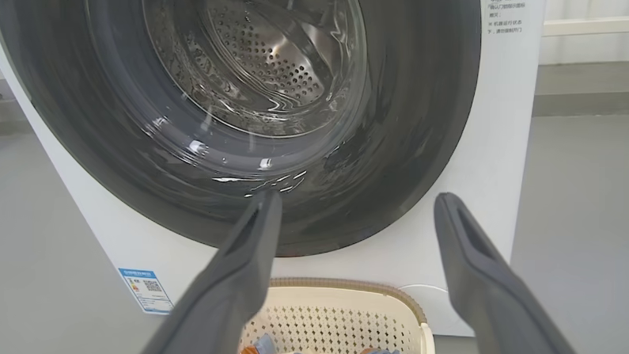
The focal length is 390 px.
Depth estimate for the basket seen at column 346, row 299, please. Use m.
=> 0.544 m.
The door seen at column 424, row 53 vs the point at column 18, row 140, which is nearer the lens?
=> The door seen at column 424, row 53.
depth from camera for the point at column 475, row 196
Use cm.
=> 42.0 cm.
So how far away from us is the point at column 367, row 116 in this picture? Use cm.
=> 37.8 cm.
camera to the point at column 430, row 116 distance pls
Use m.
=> 0.333 m.
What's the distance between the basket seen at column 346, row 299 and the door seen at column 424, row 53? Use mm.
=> 362 mm.
